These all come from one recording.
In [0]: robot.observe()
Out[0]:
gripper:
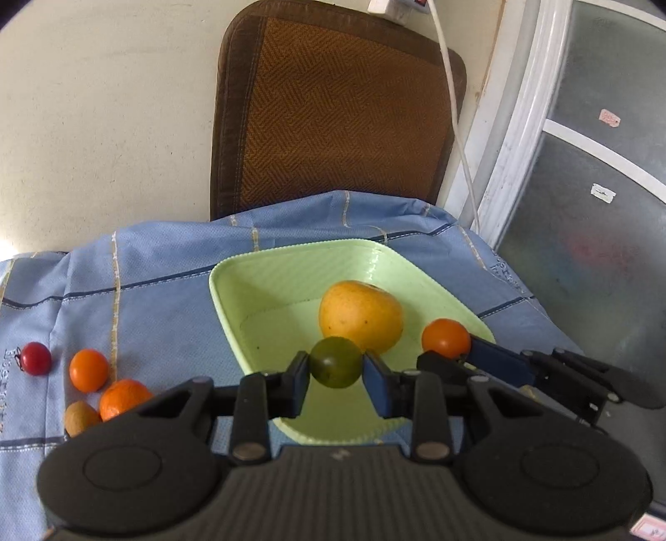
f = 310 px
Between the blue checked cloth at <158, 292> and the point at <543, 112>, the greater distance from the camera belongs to the point at <543, 112>.
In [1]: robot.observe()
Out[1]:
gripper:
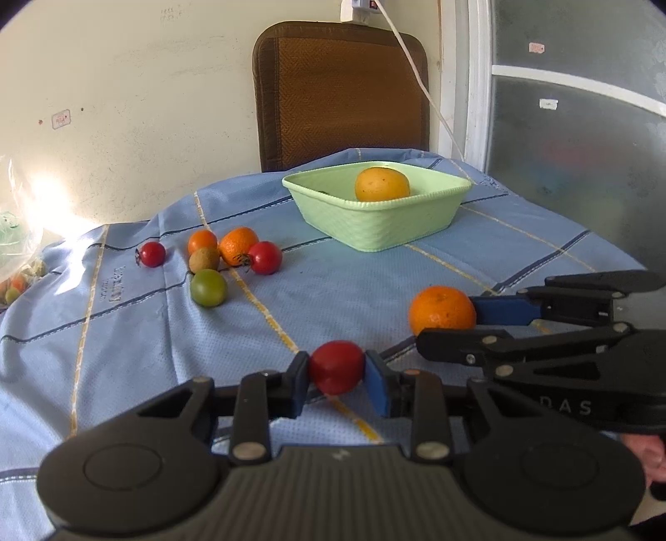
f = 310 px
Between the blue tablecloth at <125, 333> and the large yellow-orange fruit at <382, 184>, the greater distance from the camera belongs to the large yellow-orange fruit.
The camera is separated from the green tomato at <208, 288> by 21.0 centimeters.
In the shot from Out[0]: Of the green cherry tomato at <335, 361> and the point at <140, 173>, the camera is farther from the point at <140, 173>.
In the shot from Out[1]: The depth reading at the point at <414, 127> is 58.3 centimeters.
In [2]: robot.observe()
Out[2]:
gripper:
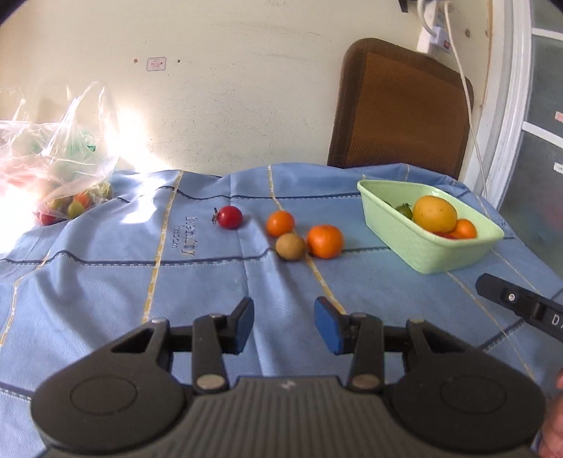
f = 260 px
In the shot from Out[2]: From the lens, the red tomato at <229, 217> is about 28.6 centimeters away.
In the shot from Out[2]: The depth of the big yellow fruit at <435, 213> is 28.7 centimeters.
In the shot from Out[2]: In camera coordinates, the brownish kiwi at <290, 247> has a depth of 24.3 centimeters.
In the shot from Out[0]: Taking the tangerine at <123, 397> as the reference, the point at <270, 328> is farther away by 11.2 centimeters.
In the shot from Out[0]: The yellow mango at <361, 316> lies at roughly 20.3 centimeters from the camera.
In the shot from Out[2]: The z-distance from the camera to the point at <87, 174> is 25.8 centimeters.
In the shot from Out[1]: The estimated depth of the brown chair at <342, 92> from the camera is 46.4 centimeters.
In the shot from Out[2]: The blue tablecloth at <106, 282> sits 19.1 centimeters from the camera.
